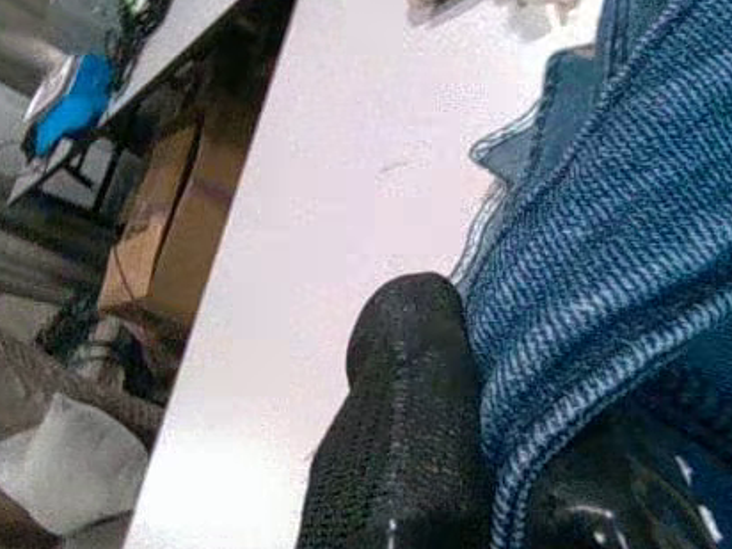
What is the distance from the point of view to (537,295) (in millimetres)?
67

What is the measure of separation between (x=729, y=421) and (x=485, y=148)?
35.4cm

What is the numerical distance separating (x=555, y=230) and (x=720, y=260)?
0.016 m

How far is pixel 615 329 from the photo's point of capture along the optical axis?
60 millimetres

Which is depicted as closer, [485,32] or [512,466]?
[512,466]

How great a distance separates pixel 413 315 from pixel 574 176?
22 mm

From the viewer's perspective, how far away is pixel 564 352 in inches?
2.42

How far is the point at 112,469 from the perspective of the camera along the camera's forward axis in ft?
3.828

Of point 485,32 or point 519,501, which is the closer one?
point 519,501

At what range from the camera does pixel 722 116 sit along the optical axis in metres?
0.067

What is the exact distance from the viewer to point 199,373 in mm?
661

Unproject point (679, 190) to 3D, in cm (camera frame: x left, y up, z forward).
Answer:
(-2.9, 0.8, 6.4)

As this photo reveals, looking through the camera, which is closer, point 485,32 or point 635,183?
point 635,183

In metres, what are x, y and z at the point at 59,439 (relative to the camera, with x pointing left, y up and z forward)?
(0.493, -0.266, 1.189)

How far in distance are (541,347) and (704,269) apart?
0.051ft

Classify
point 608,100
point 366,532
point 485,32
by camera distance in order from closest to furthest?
point 366,532
point 608,100
point 485,32

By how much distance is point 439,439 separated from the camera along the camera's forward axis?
0.199 ft

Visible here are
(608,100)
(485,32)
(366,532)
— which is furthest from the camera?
(485,32)

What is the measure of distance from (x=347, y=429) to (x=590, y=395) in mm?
22

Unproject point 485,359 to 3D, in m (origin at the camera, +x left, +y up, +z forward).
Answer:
(-0.012, -0.008, 0.069)

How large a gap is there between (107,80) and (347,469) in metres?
1.499

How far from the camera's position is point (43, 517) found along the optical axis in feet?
4.221

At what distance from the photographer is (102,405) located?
1212 millimetres
